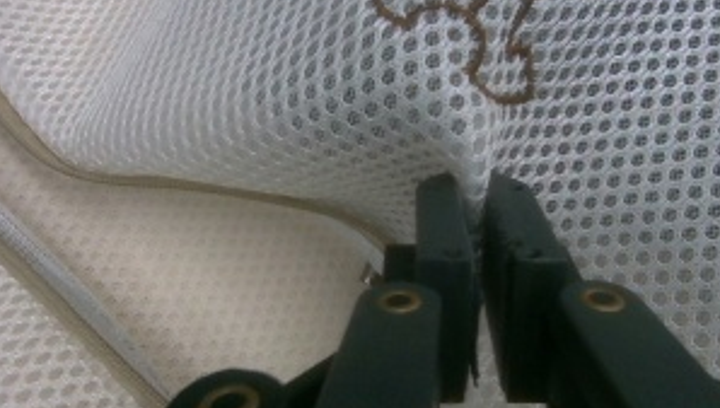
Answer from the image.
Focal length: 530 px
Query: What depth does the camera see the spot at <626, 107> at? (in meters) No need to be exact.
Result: 0.10 meters
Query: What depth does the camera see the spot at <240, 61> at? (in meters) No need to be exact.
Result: 0.14 meters
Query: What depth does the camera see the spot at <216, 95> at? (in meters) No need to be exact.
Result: 0.14 meters
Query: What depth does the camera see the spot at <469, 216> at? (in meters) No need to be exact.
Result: 0.10 meters
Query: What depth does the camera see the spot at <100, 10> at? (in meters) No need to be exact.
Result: 0.18 meters
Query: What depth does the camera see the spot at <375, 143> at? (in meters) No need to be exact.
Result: 0.10 meters
